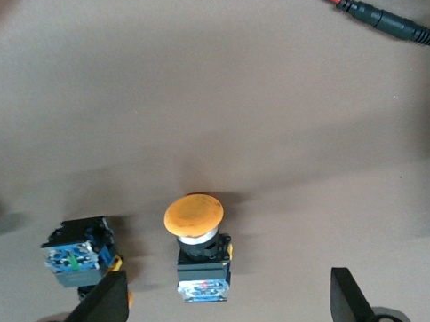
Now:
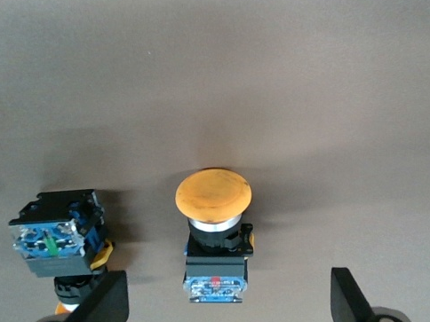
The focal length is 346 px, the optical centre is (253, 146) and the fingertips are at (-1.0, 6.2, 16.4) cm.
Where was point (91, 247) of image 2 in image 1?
[104, 261]
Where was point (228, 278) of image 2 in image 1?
[212, 280]
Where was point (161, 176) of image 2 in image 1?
[155, 203]
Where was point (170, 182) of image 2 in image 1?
[162, 206]
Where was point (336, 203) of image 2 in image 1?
[298, 215]
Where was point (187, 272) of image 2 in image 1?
[180, 278]
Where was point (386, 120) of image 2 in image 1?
[327, 146]
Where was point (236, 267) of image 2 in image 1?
[217, 271]
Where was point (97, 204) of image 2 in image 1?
[107, 227]
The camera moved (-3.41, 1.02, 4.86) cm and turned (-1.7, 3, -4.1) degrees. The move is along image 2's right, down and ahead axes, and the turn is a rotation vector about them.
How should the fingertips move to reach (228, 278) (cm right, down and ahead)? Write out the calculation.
Same point in image 1: (212, 280)
Lens distortion: small
Without the rotation = (212, 280) rotated by (1.7, -3, 4.1) degrees = (185, 265)
Shift in x = 185 − 228 = -43 px
Pixels from centre = 185 − 253 = -68 px
Depth = (focal length × move right − pixels from centre × move ahead) ÷ shift = (346 × (-3.41) − (-68) × 4.86) ÷ (-43) = (-1179.86 − (-330.48)) ÷ (-43) = -849.38 ÷ (-43) = 19.8 cm
Right of the camera = (x − centre x) × depth ÷ focal length = (228 − 253) × 19.8 ÷ 346 = -1.4 cm
Down from the camera = (y − centre y) × depth ÷ focal length = (278 − 146) × 19.8 ÷ 346 = 7.6 cm
From the fingertips = (right, down, depth) − fingertips = (-1.4, 7.6, 19.8) − (-1.0, 6.2, 16.4) = (-0.4, 1.4, 3.4) cm
Between the fingers? no
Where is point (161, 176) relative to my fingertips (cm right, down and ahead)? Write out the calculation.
Same point in image 1: (155, 203)
Lens distortion: small
Without the rotation = (155, 203) rotated by (1.7, -3, 4.1) degrees = (132, 185)
Shift in x = 132 − 161 = -29 px
Pixels from centre = 132 − 253 = -121 px
Depth = (focal length × move right − pixels from centre × move ahead) ÷ shift = (346 × (-3.41) − (-121) × 4.86) ÷ (-29) = (-1179.86 − (-588.06)) ÷ (-29) = -591.8 ÷ (-29) = 20.4 cm
Right of the camera = (x − centre x) × depth ÷ focal length = (161 − 253) × 20.4 ÷ 346 = -5.4 cm
Down from the camera = (y − centre y) × depth ÷ focal length = (176 − 146) × 20.4 ÷ 346 = 1.8 cm
From the fingertips = (right, down, depth) − fingertips = (-5.4, 1.8, 20.4) − (-1.0, 6.2, 16.4) = (-4.4, -4.4, 4.0) cm
Between the fingers? no
